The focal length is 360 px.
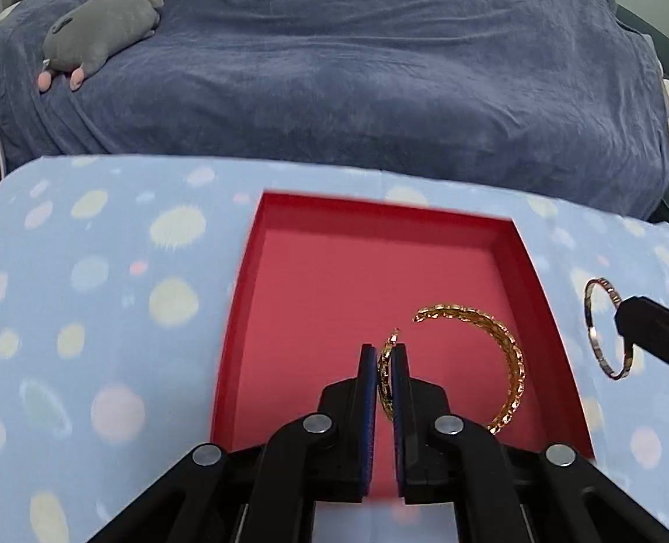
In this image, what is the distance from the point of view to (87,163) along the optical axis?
395 millimetres

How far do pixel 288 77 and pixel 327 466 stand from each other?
2.688 ft

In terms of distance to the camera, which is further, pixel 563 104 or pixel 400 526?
pixel 563 104

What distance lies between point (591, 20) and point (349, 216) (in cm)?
145.4

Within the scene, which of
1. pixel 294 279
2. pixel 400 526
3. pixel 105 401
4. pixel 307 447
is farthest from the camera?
pixel 294 279

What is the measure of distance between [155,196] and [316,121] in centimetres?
48.7

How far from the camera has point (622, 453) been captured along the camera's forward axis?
0.209m

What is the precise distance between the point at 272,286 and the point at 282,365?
73 mm

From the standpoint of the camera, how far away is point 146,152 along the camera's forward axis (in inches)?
30.38

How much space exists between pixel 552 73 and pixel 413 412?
126.9 cm

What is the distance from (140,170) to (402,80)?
63.2 cm

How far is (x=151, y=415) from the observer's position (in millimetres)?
219

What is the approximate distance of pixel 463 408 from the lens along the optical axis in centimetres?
24.2

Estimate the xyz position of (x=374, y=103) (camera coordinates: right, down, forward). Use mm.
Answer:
(81, -376, 739)

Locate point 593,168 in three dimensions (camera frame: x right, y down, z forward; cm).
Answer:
(72.7, -29.3, 79.7)

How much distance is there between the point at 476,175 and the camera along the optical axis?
0.830 meters

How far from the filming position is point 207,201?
0.363 meters

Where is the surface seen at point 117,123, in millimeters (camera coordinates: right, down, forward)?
(-550, -352, 715)

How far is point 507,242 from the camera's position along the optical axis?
1.058 feet

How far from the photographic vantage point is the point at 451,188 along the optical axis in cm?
42.2

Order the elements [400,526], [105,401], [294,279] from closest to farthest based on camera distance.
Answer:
[400,526] < [105,401] < [294,279]

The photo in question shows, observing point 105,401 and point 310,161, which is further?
point 310,161

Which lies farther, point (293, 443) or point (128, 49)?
point (128, 49)
